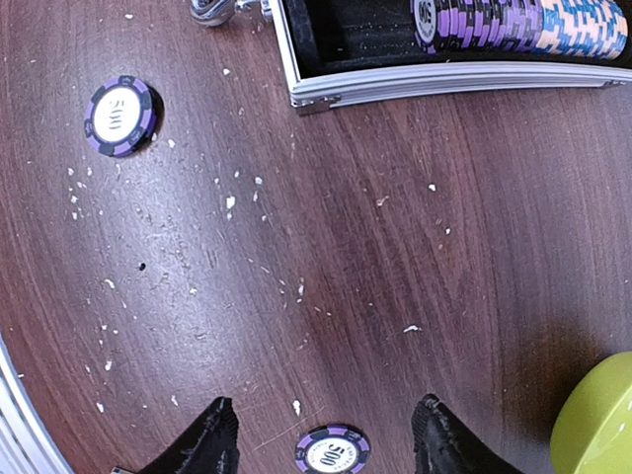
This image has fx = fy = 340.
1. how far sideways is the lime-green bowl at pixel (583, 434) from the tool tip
Right by 0.137 m
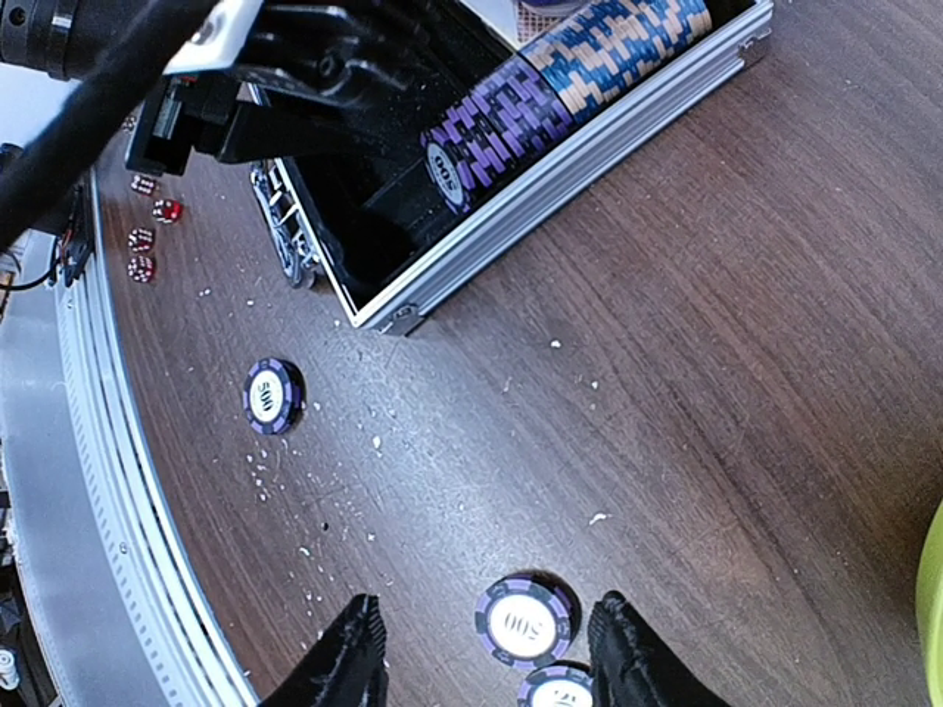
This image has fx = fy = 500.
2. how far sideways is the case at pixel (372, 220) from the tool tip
Left by 0.050 m
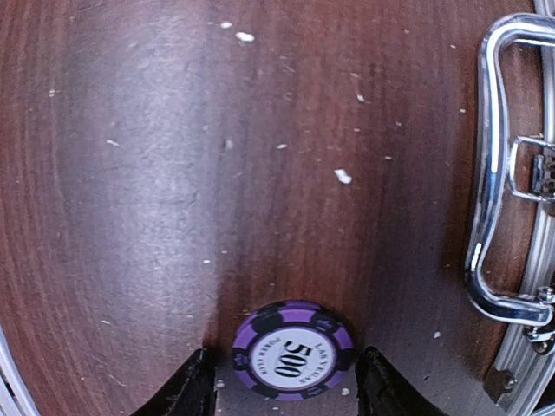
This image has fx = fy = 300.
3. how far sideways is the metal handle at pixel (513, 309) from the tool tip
Right by 0.076 m
